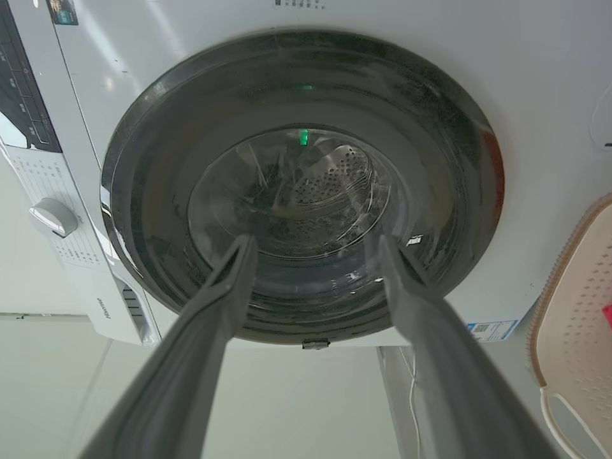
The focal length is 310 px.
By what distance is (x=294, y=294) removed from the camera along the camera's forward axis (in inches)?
21.91

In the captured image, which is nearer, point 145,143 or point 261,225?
point 145,143

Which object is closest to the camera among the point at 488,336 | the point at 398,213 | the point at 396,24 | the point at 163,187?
the point at 396,24

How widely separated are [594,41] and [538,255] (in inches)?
12.97

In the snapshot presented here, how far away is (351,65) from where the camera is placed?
282 millimetres

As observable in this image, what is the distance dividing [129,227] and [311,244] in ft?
0.872

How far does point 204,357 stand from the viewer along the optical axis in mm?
79

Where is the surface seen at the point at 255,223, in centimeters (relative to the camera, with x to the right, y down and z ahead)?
(-7.8, -1.0, 48.4)

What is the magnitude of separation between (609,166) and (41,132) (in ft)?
2.487

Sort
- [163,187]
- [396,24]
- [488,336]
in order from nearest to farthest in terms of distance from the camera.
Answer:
[396,24], [163,187], [488,336]

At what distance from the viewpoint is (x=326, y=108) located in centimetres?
31.5

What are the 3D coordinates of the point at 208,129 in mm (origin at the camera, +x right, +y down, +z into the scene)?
(-99, -101, 320)

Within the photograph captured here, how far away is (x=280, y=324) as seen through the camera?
548 mm

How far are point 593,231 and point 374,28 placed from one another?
14.04 inches

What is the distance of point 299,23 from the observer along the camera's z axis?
29.9 centimetres

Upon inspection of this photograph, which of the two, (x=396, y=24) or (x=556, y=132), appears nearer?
(x=396, y=24)

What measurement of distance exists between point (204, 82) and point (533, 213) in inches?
19.04

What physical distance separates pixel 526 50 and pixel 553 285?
0.307m

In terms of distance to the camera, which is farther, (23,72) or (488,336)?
(488,336)

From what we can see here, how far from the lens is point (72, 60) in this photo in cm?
33.1

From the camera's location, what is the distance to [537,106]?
36.4 centimetres

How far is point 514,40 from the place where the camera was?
31.9 cm

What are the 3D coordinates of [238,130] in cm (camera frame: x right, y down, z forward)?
(-7.1, -10.3, 32.7)
